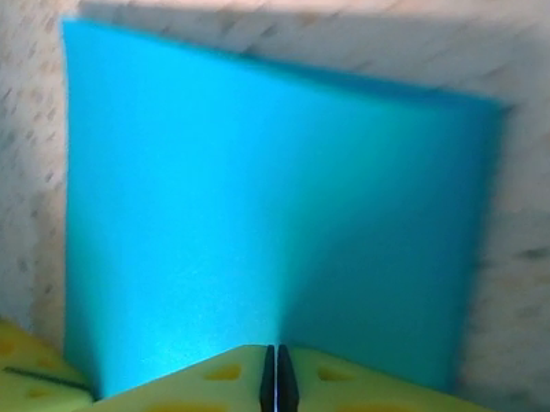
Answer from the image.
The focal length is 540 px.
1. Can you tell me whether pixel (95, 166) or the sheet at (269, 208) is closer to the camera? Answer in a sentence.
The sheet at (269, 208) is closer.
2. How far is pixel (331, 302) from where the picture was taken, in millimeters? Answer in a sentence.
Pixel (331, 302) sits about 84 millimetres away.
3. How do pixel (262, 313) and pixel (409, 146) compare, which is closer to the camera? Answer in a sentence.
Pixel (409, 146) is closer.
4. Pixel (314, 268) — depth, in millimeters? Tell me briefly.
Around 85 millimetres.
